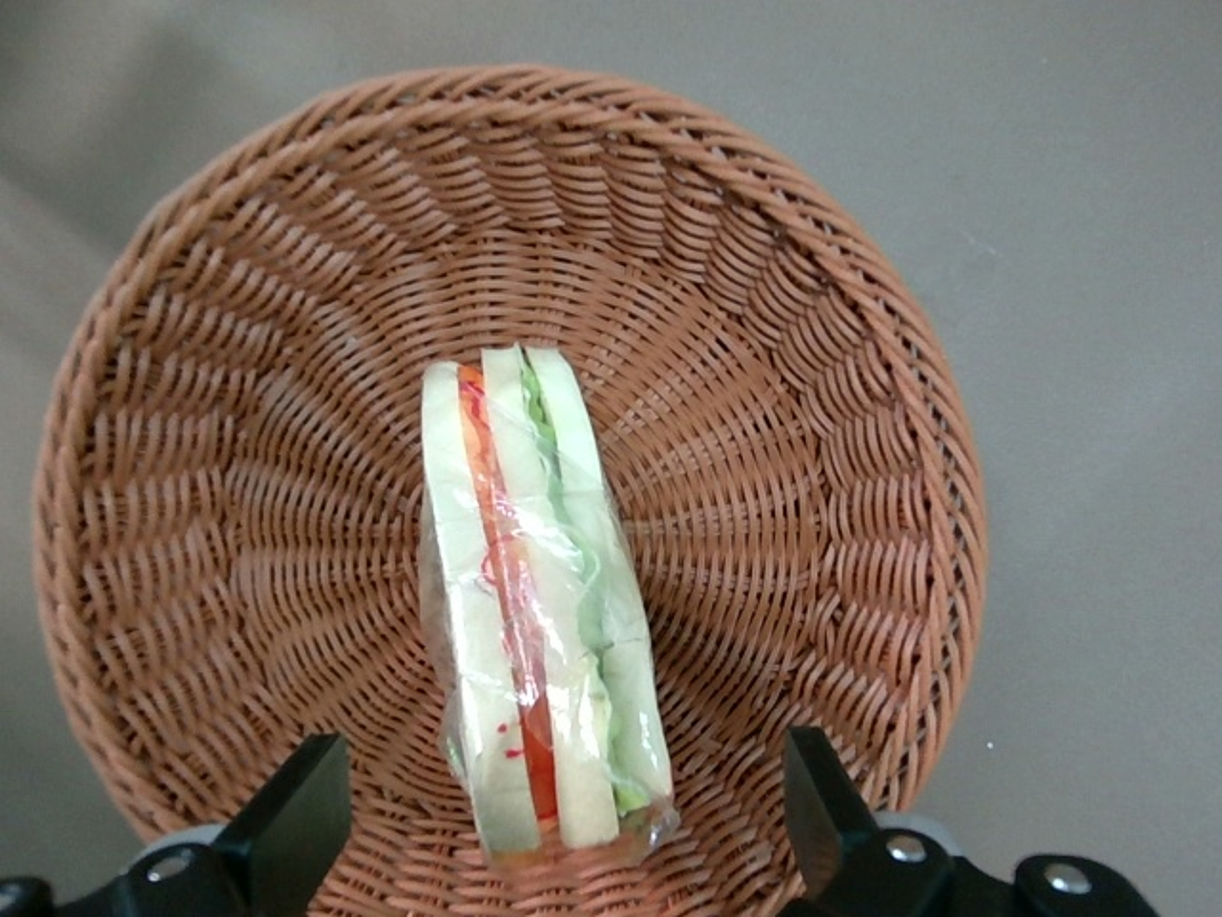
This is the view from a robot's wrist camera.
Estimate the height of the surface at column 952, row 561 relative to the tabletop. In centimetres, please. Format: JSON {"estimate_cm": 6}
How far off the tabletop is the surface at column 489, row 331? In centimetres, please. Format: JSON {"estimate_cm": 2}
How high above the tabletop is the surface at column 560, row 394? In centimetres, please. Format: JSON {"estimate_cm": 5}
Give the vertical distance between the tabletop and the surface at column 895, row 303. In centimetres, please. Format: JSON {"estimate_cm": 6}
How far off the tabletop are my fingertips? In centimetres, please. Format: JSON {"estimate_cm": 12}
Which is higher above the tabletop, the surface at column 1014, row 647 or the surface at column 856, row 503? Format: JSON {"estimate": "surface at column 856, row 503"}
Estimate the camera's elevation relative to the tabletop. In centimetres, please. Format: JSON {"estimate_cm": 28}
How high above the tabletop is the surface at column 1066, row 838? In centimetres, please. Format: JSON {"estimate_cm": 0}
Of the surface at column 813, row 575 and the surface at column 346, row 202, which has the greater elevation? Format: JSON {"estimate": "surface at column 346, row 202"}
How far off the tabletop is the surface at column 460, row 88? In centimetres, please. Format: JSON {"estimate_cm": 6}
